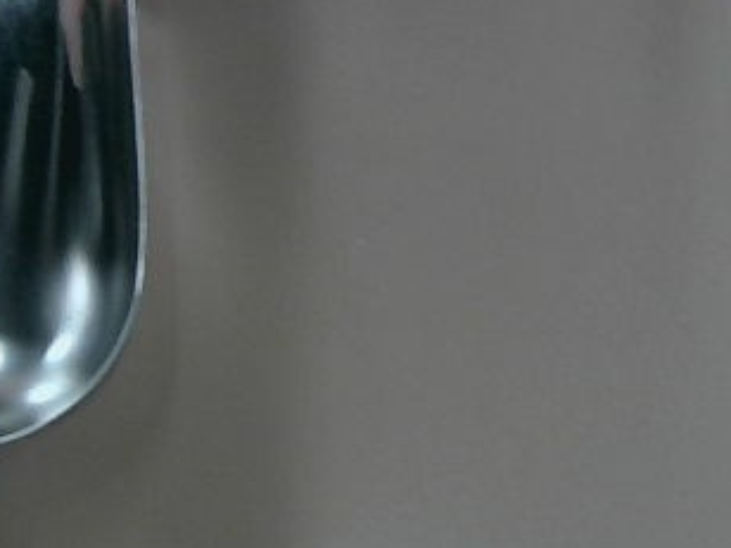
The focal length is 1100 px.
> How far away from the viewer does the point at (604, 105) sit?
About 0.331 meters.
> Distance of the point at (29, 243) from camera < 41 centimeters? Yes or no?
Yes.
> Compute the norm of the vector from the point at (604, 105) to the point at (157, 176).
About 0.139 meters.
